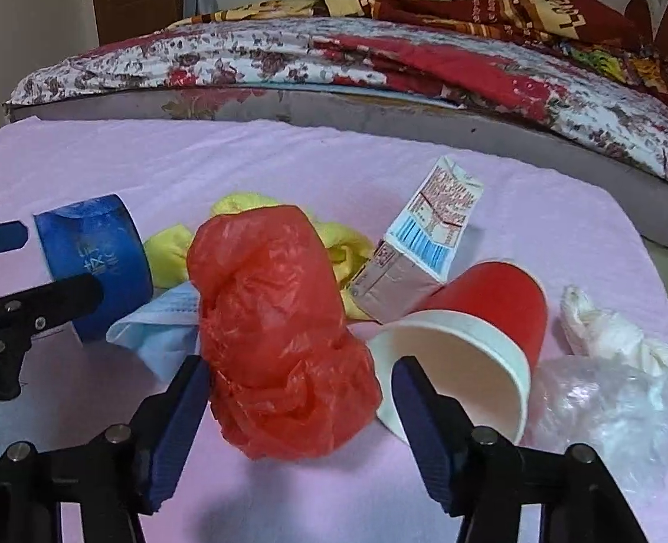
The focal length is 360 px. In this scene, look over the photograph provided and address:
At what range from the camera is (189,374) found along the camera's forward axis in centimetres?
9.5

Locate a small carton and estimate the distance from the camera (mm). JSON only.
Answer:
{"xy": [425, 238], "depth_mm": 172}

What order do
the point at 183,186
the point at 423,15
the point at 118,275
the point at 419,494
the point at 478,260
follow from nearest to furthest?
the point at 419,494 < the point at 118,275 < the point at 478,260 < the point at 183,186 < the point at 423,15

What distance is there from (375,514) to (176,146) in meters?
0.400

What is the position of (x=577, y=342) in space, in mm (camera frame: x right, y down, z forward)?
(127, 36, 155)

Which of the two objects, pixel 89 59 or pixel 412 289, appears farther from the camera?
pixel 89 59

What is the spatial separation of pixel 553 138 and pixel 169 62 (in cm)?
55.9

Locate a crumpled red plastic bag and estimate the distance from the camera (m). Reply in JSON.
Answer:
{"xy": [278, 327], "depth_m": 0.089}

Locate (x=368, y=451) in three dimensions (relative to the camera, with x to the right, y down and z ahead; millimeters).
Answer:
(16, 78, 144)

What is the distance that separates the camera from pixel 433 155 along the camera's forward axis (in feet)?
1.157

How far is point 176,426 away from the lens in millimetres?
77

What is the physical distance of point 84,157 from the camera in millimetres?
361

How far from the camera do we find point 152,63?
1.521 feet

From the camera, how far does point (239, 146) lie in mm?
362

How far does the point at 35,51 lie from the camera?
142.7 cm

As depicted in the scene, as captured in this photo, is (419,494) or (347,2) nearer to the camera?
(419,494)

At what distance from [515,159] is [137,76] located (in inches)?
22.75

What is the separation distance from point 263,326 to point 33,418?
16.4 cm

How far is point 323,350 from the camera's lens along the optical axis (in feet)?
0.305

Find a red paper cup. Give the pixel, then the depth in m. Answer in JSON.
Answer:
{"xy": [467, 338], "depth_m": 0.106}
